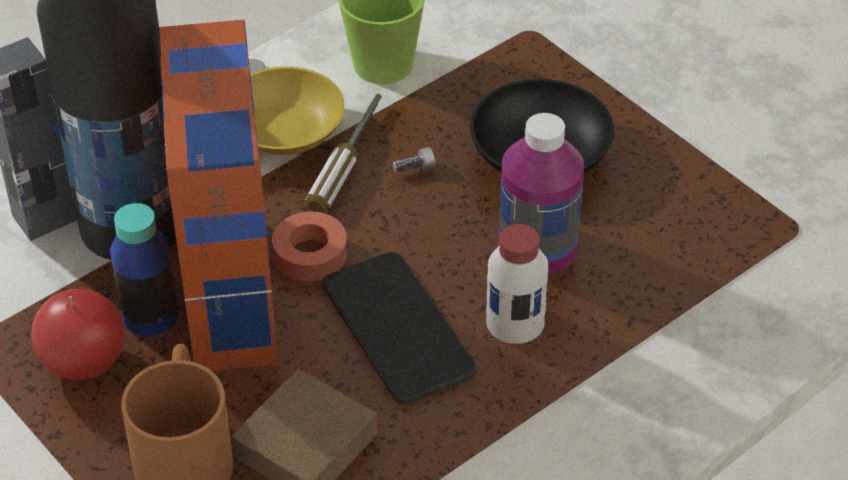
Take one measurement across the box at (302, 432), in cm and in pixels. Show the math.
Actual span ~ 7.9 cm
Edges: (267, 399), (343, 470)
Span in pixels = sqrt((343 - 267)**2 + (470 - 399)**2) = 104 px
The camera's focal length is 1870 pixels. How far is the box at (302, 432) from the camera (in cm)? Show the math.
Distance = focal length * actual span / span in pixels = 1870 * 7.9 / 104 = 142.0 cm
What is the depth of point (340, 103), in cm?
161.7
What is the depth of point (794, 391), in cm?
143.3
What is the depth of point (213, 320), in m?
1.40
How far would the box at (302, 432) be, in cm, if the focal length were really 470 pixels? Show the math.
Distance = focal length * actual span / span in pixels = 470 * 7.9 / 104 = 35.7 cm
